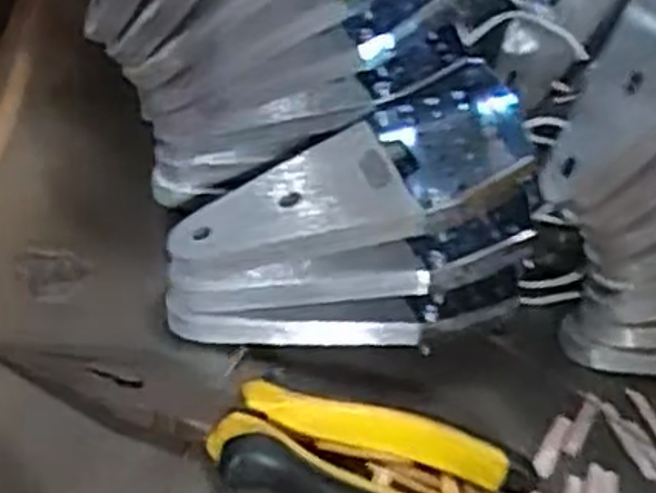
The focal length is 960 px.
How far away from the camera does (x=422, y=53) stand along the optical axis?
1.317 feet

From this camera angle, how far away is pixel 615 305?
0.393 meters

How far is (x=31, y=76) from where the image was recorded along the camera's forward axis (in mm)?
514

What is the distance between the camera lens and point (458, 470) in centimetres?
34.0

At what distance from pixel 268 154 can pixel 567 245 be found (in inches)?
5.59

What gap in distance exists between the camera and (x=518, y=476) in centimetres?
33.9

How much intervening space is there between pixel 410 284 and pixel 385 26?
4.10 inches

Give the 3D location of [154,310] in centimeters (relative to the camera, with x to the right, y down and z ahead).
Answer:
(-7.1, 2.6, 38.8)

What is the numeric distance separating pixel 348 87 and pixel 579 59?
0.090 meters

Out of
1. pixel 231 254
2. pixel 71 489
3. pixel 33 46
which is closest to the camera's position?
pixel 71 489

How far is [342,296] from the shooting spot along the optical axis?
0.366 metres

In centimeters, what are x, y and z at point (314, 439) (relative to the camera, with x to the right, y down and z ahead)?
(-0.5, 6.8, 33.9)

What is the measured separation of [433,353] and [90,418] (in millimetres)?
140

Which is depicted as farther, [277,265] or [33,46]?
[33,46]

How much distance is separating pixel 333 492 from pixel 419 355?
8.8cm

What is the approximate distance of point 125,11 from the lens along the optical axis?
0.389 m

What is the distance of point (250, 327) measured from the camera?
37.1 cm

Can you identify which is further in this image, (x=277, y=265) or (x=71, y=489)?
(x=277, y=265)

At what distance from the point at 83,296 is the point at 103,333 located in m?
0.025

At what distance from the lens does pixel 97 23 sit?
400 mm

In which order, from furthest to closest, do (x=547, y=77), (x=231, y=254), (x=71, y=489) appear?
(x=547, y=77)
(x=231, y=254)
(x=71, y=489)

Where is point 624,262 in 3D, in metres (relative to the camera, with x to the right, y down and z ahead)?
(0.109, 0.006, 0.375)

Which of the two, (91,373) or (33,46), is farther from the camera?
(33,46)
